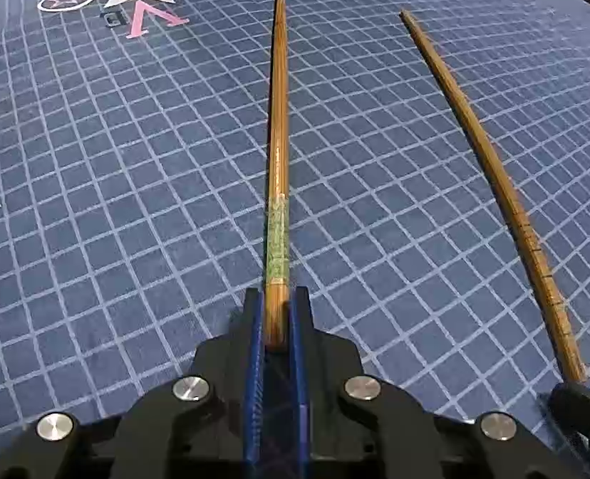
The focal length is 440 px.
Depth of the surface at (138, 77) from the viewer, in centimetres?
about 18.9 centimetres
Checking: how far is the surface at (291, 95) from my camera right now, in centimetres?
about 19.1 centimetres
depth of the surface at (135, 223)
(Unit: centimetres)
about 14.4 centimetres
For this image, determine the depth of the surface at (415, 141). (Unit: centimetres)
about 18.2 centimetres
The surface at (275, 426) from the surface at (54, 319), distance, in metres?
about 0.075 metres
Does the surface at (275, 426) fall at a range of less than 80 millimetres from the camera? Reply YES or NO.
NO
